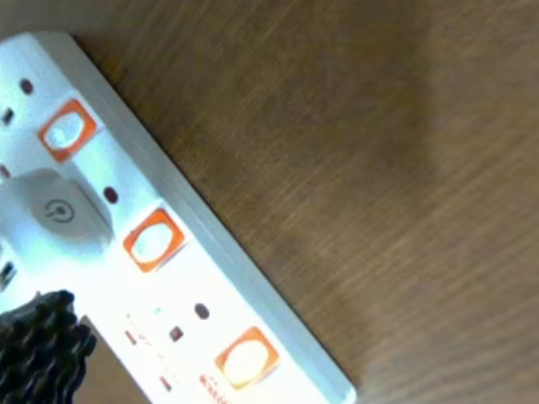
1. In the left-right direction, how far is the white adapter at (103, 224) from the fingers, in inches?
left by 3.2
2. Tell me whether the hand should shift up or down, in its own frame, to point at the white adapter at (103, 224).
down
